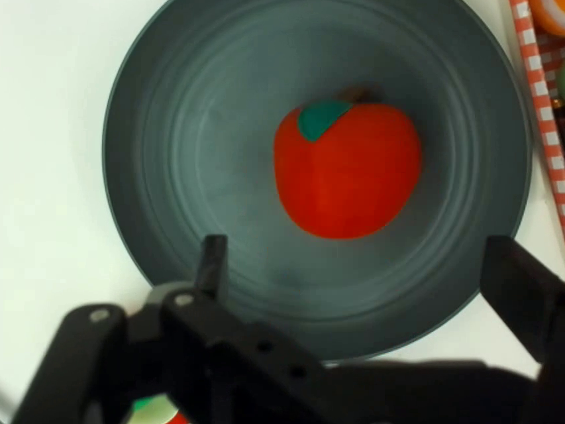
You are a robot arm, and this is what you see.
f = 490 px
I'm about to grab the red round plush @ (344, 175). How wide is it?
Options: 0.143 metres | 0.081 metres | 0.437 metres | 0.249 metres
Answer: 0.081 metres
